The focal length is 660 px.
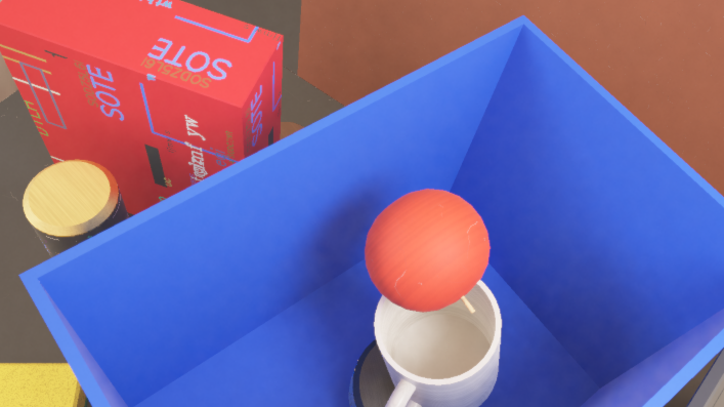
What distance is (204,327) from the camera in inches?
17.02

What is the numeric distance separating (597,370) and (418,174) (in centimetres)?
20.3

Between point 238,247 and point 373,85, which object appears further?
point 373,85

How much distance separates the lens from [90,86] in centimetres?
40.5

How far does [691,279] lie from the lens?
0.378m

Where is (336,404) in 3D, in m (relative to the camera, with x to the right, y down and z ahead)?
(-0.018, 0.144, 0.478)

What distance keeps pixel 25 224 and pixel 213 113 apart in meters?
0.235

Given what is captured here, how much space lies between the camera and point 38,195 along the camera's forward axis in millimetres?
389

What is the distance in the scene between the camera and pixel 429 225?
1.127 ft

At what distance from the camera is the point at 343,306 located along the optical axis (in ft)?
1.697

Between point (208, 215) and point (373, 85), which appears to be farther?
point (373, 85)

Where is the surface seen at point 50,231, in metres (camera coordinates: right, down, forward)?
(-0.178, 0.016, 0.382)

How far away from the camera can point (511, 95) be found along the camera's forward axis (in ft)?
1.405

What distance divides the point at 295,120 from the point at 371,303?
0.190m

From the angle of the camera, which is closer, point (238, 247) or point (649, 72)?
point (238, 247)

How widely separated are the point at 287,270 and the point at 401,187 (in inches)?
3.88

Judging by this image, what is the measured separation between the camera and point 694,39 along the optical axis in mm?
646
